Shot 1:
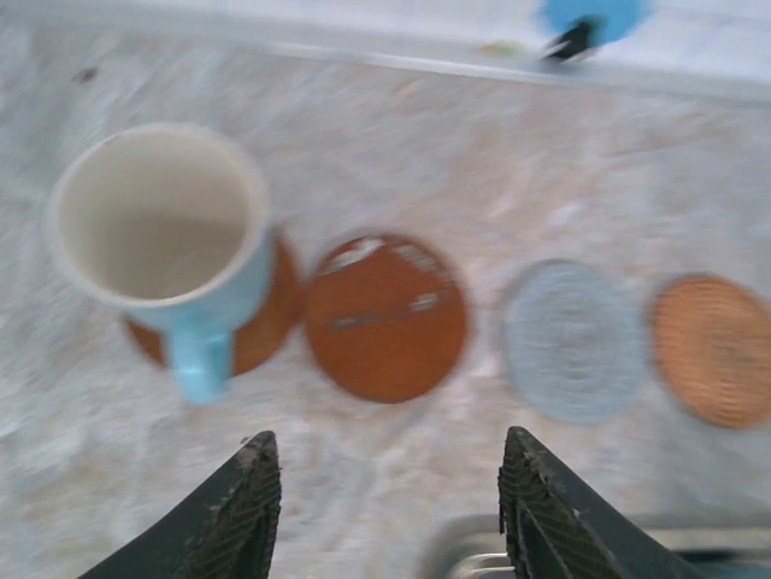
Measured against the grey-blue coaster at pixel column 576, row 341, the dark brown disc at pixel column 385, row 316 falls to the left in the image.
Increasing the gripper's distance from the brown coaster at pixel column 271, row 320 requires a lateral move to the right.
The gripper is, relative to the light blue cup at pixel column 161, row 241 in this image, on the right.
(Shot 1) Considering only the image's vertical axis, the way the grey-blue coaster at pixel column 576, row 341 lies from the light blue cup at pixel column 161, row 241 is down.
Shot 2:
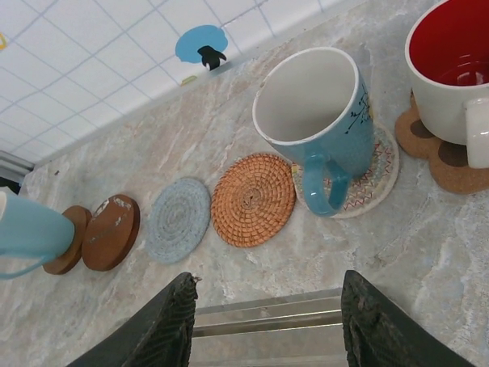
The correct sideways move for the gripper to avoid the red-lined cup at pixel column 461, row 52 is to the left.
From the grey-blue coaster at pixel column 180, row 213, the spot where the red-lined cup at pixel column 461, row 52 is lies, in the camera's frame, 0.263 meters to the right, 0.149 meters up and 0.132 meters back.
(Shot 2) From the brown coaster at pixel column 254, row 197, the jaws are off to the right as seen in the photo.
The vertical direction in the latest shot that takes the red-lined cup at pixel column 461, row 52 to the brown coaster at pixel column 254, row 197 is down.
